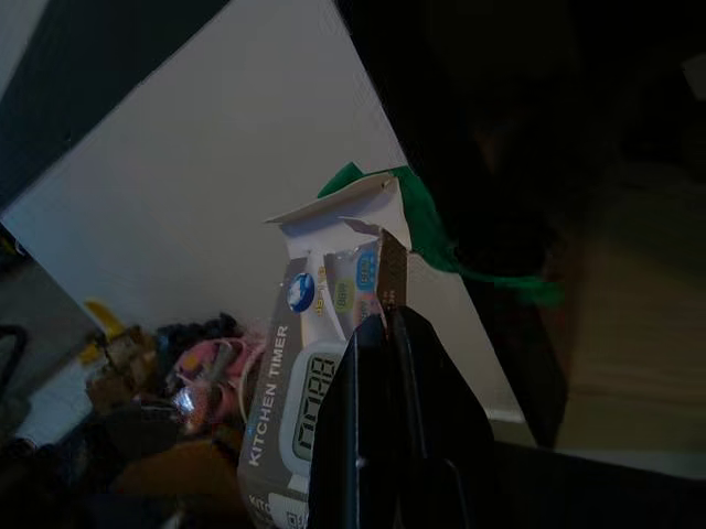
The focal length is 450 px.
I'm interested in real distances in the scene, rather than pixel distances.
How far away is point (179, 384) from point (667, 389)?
0.985m

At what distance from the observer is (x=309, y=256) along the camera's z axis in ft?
0.519

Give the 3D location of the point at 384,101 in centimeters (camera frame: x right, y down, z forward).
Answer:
(4.0, -21.3, 61.5)

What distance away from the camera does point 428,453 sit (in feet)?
0.231

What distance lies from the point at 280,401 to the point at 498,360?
0.761m

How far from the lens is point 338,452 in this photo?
0.239ft

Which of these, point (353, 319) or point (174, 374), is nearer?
point (353, 319)

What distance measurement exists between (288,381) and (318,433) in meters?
0.064

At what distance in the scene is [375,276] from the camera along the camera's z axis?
0.129m

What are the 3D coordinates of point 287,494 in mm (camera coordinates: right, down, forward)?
(-19, 68, 127)

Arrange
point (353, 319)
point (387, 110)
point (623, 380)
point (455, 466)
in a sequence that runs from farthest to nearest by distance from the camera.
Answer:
point (623, 380) → point (387, 110) → point (353, 319) → point (455, 466)

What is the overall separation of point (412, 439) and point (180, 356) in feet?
3.644

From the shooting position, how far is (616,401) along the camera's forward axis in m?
0.857

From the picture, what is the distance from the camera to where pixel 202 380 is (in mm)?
915

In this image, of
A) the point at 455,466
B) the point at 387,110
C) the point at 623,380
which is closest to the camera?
the point at 455,466

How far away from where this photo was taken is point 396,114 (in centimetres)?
63.7

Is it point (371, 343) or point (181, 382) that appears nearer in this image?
point (371, 343)

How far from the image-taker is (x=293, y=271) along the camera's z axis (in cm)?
16.2

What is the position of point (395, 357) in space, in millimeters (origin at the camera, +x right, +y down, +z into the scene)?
(8, 21, 92)

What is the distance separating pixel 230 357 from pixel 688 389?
2.922 feet

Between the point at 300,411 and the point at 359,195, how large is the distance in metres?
0.069

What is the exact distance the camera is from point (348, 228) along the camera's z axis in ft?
0.484

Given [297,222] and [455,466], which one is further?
[297,222]
